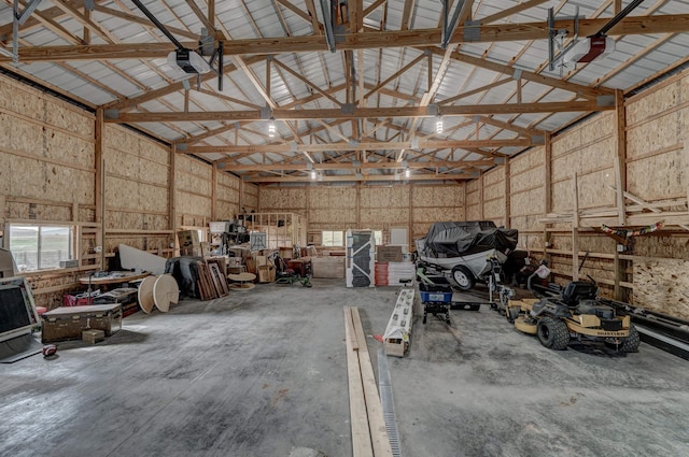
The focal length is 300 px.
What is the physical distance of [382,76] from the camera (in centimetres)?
1016

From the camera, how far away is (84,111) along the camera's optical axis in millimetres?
7789

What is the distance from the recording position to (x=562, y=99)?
8633mm

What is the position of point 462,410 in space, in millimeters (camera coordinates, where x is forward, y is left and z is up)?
(3133, -1241, -1915)

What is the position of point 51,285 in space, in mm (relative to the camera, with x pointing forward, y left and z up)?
(6926, 6827, -1328)

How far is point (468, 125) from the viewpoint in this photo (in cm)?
1144

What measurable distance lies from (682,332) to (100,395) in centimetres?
874

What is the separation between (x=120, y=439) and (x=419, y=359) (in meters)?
3.57

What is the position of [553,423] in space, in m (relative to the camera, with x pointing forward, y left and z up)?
(2.94, -2.07, -1.92)

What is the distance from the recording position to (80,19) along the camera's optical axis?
193 inches

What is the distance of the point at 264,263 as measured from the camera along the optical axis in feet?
37.2

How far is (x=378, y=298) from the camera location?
8.54m

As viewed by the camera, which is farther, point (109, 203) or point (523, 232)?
point (523, 232)

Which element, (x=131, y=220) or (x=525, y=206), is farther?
(x=525, y=206)

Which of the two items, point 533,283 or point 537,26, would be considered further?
point 533,283

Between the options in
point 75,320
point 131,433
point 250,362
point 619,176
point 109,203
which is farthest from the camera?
point 109,203

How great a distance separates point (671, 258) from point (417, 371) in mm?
6286

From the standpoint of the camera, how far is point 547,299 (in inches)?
211

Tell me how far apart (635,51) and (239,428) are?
9261 mm

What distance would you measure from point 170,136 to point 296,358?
10064 mm

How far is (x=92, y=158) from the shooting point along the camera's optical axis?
8.05 metres

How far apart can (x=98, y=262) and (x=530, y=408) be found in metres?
9.84

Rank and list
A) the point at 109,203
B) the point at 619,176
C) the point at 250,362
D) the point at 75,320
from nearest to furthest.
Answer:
the point at 250,362
the point at 75,320
the point at 619,176
the point at 109,203
